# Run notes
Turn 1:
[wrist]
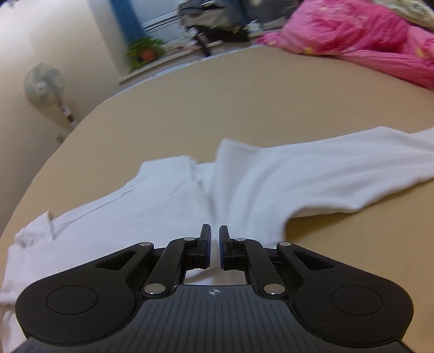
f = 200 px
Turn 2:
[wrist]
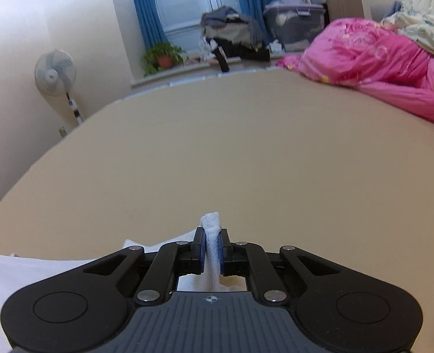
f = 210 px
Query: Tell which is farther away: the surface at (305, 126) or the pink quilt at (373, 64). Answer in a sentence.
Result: In terms of distance to the camera, between the surface at (305, 126) and the pink quilt at (373, 64) the larger belongs to the pink quilt at (373, 64).
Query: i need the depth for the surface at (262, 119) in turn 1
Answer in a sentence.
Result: The z-distance from the camera to the surface at (262, 119) in turn 1 is 40.4 centimeters.
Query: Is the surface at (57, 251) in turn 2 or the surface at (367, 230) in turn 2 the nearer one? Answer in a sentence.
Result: Checking the surface at (57, 251) in turn 2 against the surface at (367, 230) in turn 2, the one with less depth is the surface at (367, 230) in turn 2.
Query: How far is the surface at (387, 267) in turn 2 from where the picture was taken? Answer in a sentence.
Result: The surface at (387, 267) in turn 2 is at a depth of 15.4 centimeters.
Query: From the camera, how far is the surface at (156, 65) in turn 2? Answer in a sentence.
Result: The scene depth at the surface at (156, 65) in turn 2 is 196.8 centimeters.
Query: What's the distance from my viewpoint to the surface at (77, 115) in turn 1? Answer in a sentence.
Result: The scene depth at the surface at (77, 115) in turn 1 is 169.2 centimeters.
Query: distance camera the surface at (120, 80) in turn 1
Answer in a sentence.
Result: The estimated depth of the surface at (120, 80) in turn 1 from the camera is 163.3 centimeters.
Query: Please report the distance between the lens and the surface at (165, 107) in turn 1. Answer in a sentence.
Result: Relative to the camera, the surface at (165, 107) in turn 1 sits at a depth of 63.3 centimeters.
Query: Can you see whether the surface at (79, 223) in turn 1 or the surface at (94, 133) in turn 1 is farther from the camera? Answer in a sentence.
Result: Between the surface at (79, 223) in turn 1 and the surface at (94, 133) in turn 1, the more distant from the lens is the surface at (94, 133) in turn 1.
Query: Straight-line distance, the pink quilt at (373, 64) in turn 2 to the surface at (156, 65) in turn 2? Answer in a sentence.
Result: The actual distance between the pink quilt at (373, 64) in turn 2 and the surface at (156, 65) in turn 2 is close to 200.8 centimeters.
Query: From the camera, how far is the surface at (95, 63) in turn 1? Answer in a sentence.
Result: The depth of the surface at (95, 63) in turn 1 is 145.7 centimeters.
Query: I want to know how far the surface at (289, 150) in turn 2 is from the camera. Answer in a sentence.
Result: From where the picture was taken, the surface at (289, 150) in turn 2 is about 37.1 centimeters away.
